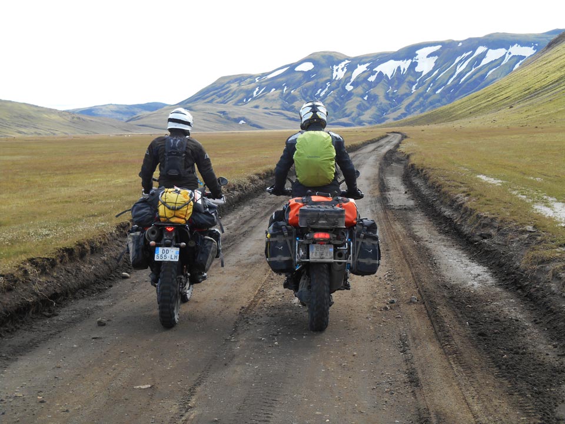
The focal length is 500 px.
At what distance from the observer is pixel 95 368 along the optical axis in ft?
18.9

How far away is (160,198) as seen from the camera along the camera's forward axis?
7.13m

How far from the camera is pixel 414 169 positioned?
2928cm

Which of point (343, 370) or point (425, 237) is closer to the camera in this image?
point (343, 370)

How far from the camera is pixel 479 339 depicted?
21.2 ft

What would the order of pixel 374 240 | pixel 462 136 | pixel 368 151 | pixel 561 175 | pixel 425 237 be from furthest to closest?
pixel 462 136, pixel 368 151, pixel 561 175, pixel 425 237, pixel 374 240

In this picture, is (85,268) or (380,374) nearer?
(380,374)

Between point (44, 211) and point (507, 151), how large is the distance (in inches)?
1507

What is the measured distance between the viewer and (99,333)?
6.89 meters

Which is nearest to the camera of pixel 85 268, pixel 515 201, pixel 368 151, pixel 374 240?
pixel 374 240

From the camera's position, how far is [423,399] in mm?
4965

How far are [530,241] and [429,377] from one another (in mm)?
6295

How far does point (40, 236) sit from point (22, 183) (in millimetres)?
18348

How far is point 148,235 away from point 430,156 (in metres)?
31.8

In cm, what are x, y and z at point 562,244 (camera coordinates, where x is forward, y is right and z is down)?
(973, 547, 64)

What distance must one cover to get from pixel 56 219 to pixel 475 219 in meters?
11.7

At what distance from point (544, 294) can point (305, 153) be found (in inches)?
172

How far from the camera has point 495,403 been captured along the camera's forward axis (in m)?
4.85

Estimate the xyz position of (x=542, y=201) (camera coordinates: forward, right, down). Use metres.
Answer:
(15.99, 8.33, -0.33)

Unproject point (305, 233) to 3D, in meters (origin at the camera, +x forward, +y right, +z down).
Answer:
(7.05, 0.32, 0.30)

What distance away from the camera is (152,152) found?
310 inches

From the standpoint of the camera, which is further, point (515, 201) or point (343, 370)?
point (515, 201)

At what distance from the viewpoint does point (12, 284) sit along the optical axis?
26.2ft
